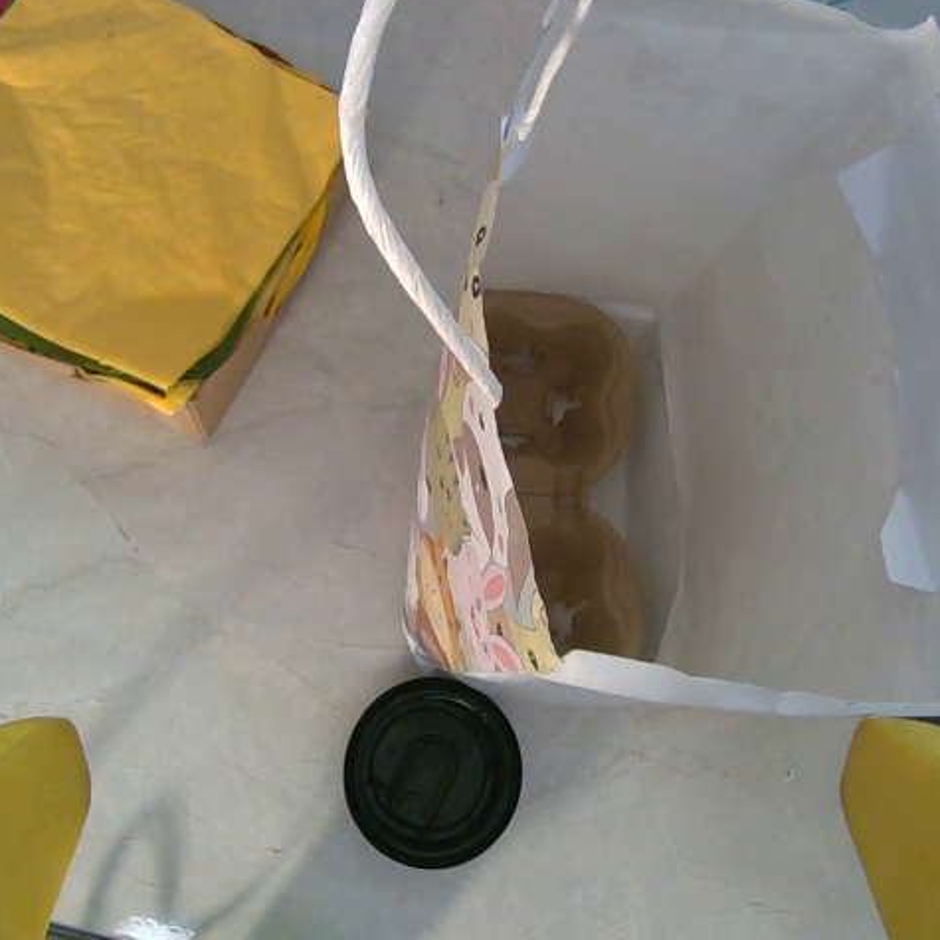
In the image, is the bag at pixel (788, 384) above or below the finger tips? In the image, the bag at pixel (788, 384) is above the finger tips.
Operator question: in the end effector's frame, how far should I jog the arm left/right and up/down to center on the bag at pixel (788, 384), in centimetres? It's 13.5cm to the right and 3.7cm down in the gripper's frame.
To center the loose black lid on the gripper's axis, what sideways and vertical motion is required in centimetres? Roughly 1.3cm to the left and 23.9cm down.
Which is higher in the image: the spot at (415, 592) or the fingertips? In the image, the spot at (415, 592) appears higher than the fingertips.
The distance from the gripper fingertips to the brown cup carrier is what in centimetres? I estimate 34.3cm.
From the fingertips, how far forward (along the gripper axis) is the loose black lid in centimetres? 22.0cm along the approach axis.
